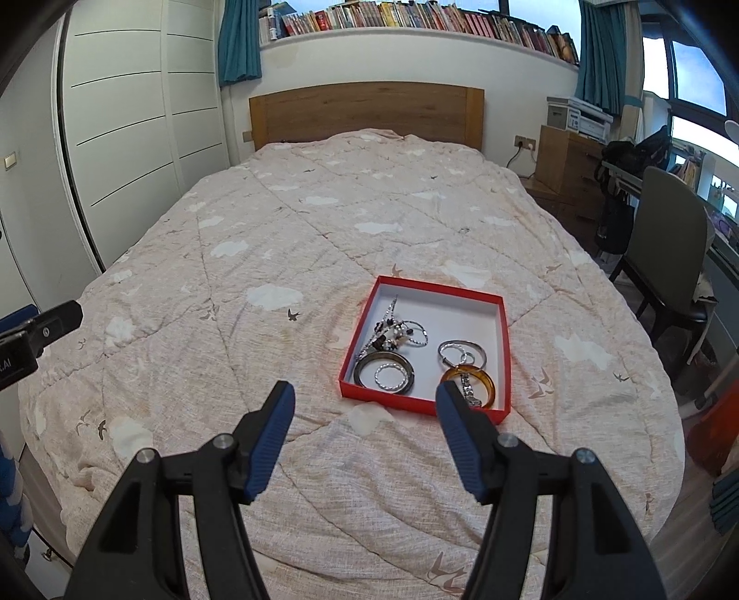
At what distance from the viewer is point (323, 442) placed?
28.3cm

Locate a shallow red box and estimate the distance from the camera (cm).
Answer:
[506, 360], 34.0 cm

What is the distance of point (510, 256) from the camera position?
56.9 centimetres

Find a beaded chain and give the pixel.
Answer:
(393, 330)

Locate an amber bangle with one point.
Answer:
(469, 381)

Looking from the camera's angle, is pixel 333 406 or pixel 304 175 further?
pixel 304 175

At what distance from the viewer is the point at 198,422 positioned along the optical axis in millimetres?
311

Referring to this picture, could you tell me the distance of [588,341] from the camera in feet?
1.19

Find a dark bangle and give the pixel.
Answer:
(384, 369)

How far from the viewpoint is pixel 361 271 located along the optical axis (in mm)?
528

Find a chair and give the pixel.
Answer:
[670, 259]

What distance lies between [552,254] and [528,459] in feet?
2.19

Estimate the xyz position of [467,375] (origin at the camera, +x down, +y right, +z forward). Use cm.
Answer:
(8.4, 13.5, 35.3)

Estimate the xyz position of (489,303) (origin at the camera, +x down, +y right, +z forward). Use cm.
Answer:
(-1.2, 20.0, 42.7)

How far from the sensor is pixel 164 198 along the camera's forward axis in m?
1.18

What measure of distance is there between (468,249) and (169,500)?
2.112 feet

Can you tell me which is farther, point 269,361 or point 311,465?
point 269,361

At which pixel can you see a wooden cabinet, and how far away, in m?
(568, 166), 1.206 m

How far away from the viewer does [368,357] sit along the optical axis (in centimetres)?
37.6

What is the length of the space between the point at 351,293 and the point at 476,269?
0.25 meters

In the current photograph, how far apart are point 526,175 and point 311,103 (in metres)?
1.57

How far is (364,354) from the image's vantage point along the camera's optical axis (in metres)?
0.38

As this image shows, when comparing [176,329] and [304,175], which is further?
[304,175]
